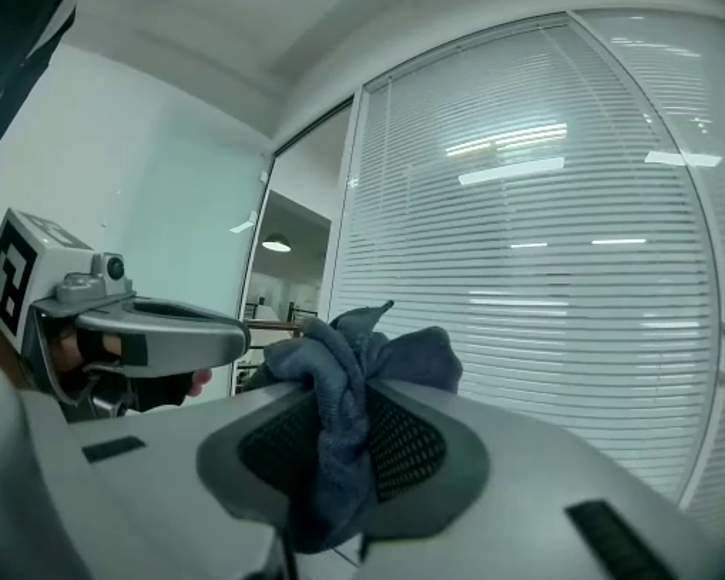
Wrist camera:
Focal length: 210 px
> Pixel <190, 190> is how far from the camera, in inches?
41.4 in.
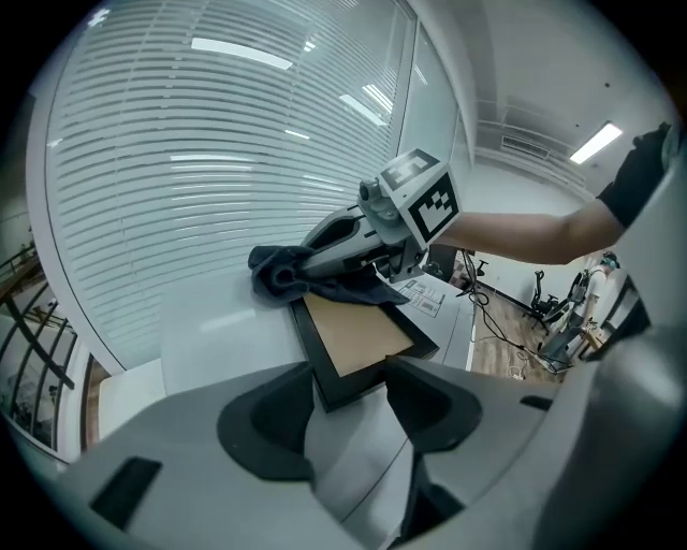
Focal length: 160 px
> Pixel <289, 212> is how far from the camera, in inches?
17.0 in.
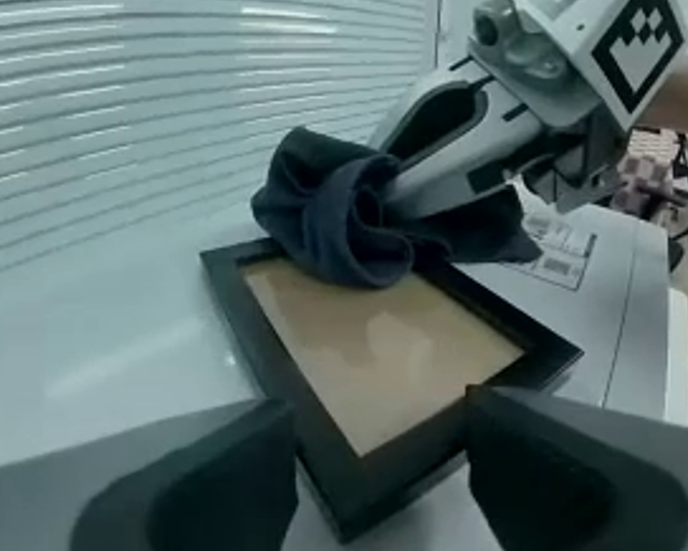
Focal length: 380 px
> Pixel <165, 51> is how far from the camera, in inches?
14.0 in.
